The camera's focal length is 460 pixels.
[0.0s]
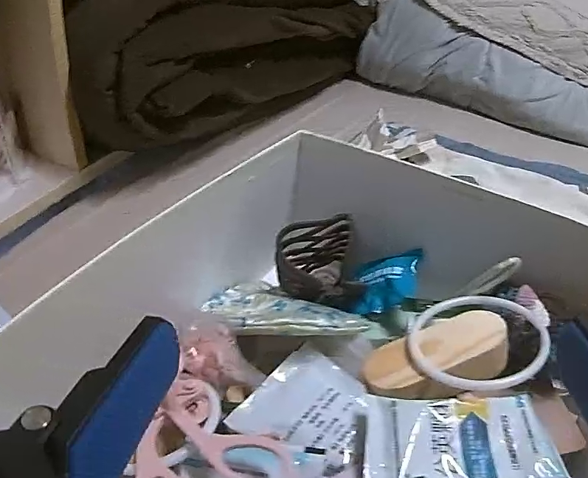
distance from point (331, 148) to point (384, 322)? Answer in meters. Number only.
0.133
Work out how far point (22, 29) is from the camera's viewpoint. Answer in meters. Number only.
0.407
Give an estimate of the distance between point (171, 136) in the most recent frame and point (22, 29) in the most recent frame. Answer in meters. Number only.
0.226
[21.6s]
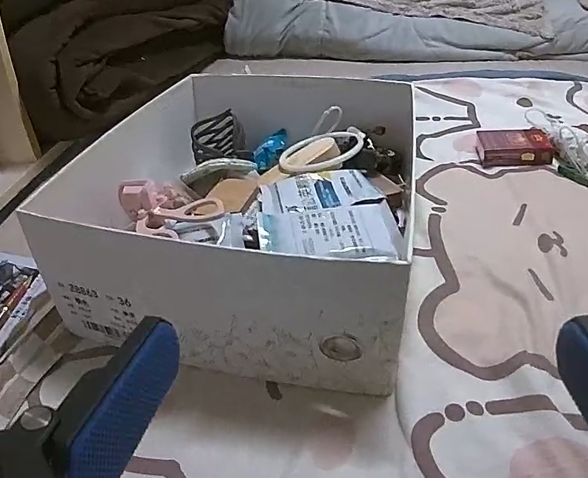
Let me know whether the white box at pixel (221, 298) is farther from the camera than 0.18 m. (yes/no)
Yes.
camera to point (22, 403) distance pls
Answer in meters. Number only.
0.272
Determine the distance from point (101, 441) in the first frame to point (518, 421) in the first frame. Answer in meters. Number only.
0.194
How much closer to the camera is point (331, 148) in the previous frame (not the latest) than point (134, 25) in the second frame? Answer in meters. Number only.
0.323
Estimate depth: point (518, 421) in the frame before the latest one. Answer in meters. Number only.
0.193
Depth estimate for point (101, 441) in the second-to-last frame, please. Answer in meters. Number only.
0.078
